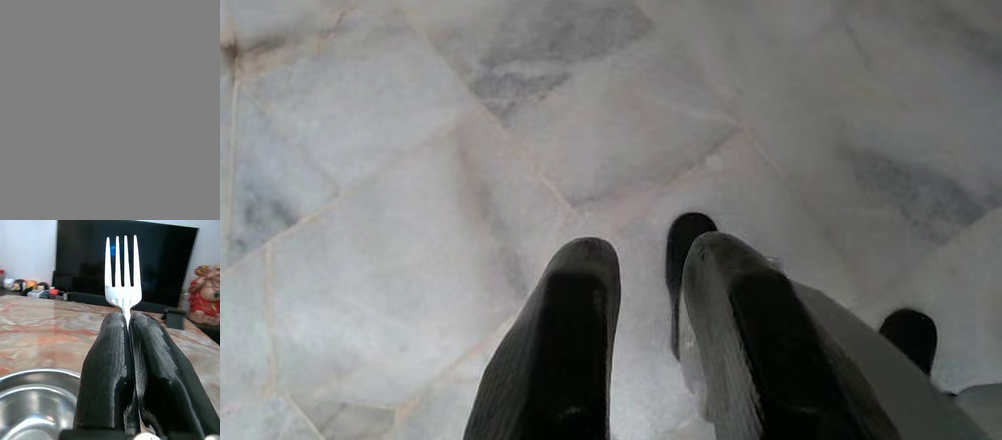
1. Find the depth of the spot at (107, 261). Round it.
13 cm.
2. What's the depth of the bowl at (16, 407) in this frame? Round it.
21 cm.
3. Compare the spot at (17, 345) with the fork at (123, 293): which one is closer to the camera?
The fork at (123, 293).
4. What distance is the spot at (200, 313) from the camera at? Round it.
145 cm.
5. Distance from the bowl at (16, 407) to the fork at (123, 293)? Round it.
19 cm.
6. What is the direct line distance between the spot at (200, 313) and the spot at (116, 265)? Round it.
148 cm.
